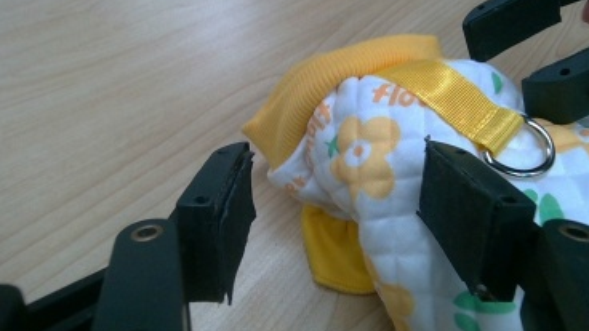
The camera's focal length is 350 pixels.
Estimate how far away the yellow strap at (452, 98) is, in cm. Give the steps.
True size ~ 4.4 cm
Edges: (403, 64), (511, 138)
Size in the image = sqrt((511 - 403)**2 + (138 - 64)**2) = 131 px
Depth = focal length * true size / size in the image = 350 * 4.4 / 131 = 11.8 cm
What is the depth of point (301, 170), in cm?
14.4
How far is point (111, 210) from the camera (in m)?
0.17
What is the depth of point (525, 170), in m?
0.10
